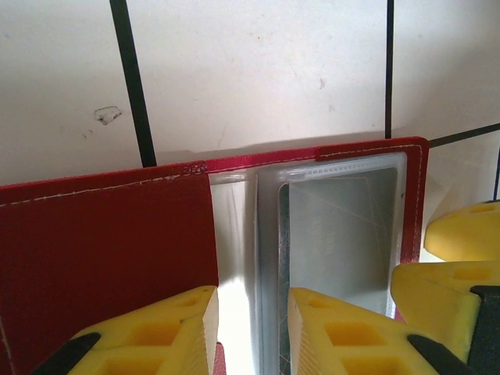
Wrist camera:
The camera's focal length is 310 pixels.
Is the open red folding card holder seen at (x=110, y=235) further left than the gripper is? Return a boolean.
true
